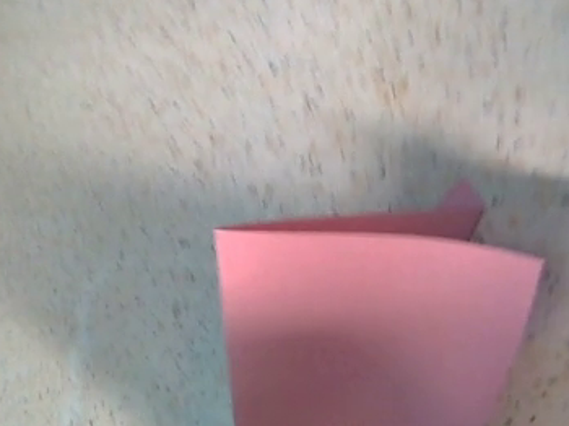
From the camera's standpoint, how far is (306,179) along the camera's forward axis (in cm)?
25.1

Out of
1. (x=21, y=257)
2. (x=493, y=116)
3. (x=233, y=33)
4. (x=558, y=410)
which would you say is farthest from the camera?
(x=21, y=257)

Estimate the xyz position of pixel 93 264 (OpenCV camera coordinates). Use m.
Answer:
(-0.117, 0.031, 0.383)

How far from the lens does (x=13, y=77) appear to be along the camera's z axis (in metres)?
0.515

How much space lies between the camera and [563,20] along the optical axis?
0.181 m

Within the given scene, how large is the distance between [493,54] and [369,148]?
53mm

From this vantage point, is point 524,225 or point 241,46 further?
point 241,46

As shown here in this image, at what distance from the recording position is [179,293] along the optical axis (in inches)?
12.24

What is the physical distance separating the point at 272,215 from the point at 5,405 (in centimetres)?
33.6

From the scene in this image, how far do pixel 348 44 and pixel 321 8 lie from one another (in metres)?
0.023

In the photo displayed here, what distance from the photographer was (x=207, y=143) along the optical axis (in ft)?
0.996

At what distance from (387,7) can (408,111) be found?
4.0cm

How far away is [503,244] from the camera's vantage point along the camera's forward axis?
18.8 cm

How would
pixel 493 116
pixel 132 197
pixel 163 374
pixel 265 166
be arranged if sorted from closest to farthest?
pixel 493 116
pixel 265 166
pixel 163 374
pixel 132 197

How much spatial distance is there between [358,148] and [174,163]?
0.402 ft

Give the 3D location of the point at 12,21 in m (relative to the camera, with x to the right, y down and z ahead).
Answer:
(-0.227, -0.159, 0.527)

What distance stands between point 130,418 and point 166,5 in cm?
22.2

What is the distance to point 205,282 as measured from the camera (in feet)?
0.968

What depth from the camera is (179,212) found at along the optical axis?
0.316m

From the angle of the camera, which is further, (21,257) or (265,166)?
(21,257)

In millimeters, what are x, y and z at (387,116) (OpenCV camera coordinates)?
(36, -33, 224)

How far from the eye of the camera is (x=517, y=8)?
19.1 centimetres
